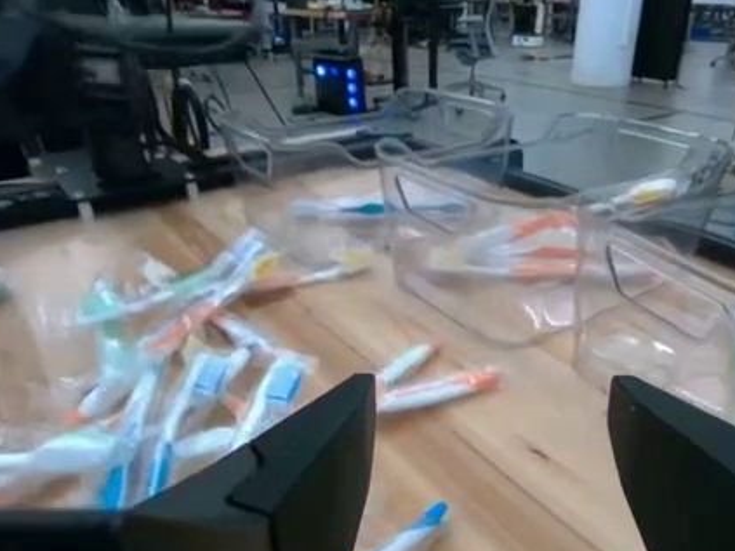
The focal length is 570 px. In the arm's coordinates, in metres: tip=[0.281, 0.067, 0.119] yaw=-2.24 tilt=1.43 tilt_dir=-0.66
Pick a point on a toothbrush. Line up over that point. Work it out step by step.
Toothbrush: at (423, 532)
Where the gripper would land: below the picture
Gap right in the picture ≈ -0.018 m
Gap up in the picture ≈ 0.075 m
Picture right, in the arm's axes = (cos(yaw), sin(yaw)) = (cos(-2.24), sin(-2.24)) = (-0.620, -0.784)
Picture up, in the arm's axes = (-sin(yaw), cos(yaw)) = (0.784, -0.620)
Move = gap right · picture right + gap up · picture up = -0.018 · (-0.620, -0.784) + 0.075 · (0.784, -0.620) = (0.070, -0.032) m
Target = tip + move = (0.281, 0.067) + (0.070, -0.032) = (0.351, 0.035) m
Length of the move = √(0.070² + (-0.032)²) = 0.077 m
Lined up already (within 0.02 m)? 0.077 ≥ 0.02, so no
